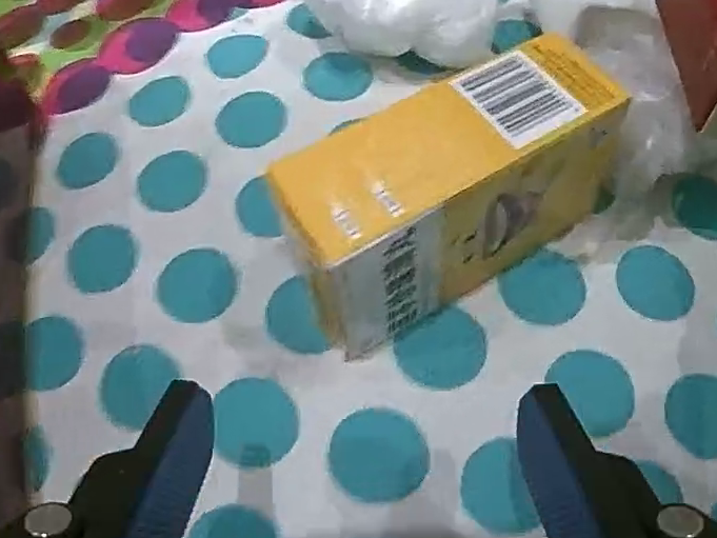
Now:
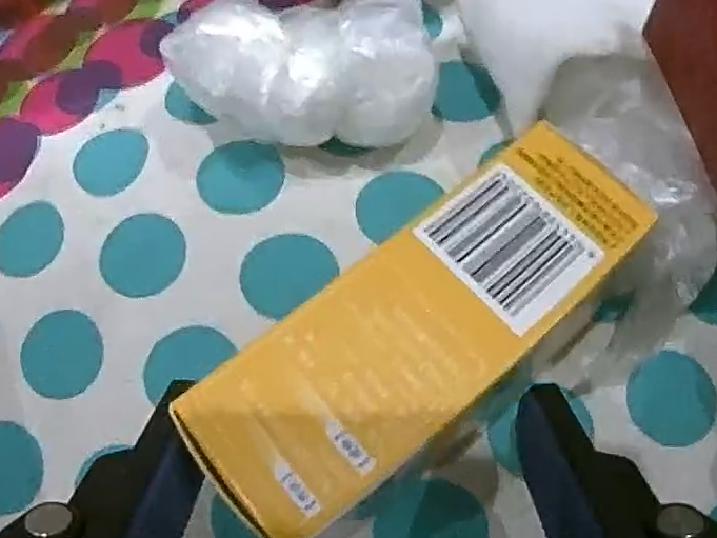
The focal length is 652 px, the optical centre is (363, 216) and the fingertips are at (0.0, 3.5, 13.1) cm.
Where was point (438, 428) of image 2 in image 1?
[453, 195]
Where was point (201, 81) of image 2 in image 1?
out of view
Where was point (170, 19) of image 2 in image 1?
out of view
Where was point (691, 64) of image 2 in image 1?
[680, 16]
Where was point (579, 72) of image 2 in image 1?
[599, 18]
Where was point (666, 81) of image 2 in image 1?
[665, 31]
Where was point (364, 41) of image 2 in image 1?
out of view
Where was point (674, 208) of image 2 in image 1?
[651, 106]
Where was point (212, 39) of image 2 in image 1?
out of view
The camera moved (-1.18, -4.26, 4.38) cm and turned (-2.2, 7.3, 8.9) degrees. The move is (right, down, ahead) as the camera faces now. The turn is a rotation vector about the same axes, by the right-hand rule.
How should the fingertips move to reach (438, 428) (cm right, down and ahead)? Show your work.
Same point in image 1: (453, 195)
Lens distortion: small
Corrected for the turn = (453, 195) rotated by (2.2, -7.3, -8.9) degrees = (364, 163)
Parallax in y = 163 − 428 = -265 px
Pixels from centre = 163 − 216 = -53 px
Depth = (focal length × move down − pixels from centre × move ahead) / parallax = (652 × (-4.26) − (-53) × 4.38) / (-265) = (-2777.52 − (-232.14)) / (-265) = -2545.38 / (-265) = 9.6 cm
Right of the camera ≈ 1.2 cm
Down from the camera ≈ 3.3 cm
From the fingertips = (right, down, depth) − fingertips = (1.2, 3.3, 9.6) − (0.0, 3.5, 13.1) = (1.2, -0.2, -3.5) cm
Between the fingers? maybe
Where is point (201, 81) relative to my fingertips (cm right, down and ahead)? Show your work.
Same point in image 1: out of view, so can't triangulate
Depth ≈ 15.9 cm
Right of the camera ≈ -4.1 cm
Down from the camera ≈ -3.4 cm
From the fingertips = (right, down, depth) − fingertips = (-4.1, -3.4, 15.9) − (0.0, 3.5, 13.1) = (-4.1, -6.9, 2.8) cm
Between the fingers? no
